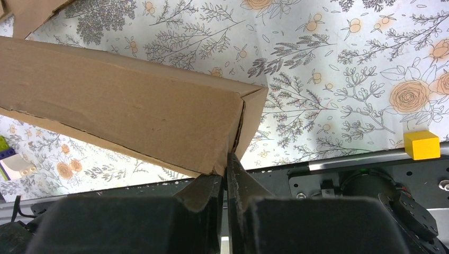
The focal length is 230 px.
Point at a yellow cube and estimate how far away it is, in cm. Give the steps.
Pixel: (421, 141)
Opposite edges: (420, 131), (423, 159)
Span in pixels = √((423 - 420)² + (159 - 131)²) = 28 px
Real span ≈ 3.4 cm
Distance from the camera = focal length · real span / span in pixels = 230 · 3.4 / 28 = 27.9 cm
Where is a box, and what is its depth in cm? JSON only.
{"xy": [167, 115], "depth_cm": 13.9}
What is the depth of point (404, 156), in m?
0.29
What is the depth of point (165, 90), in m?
0.15
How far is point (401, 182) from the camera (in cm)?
29.3
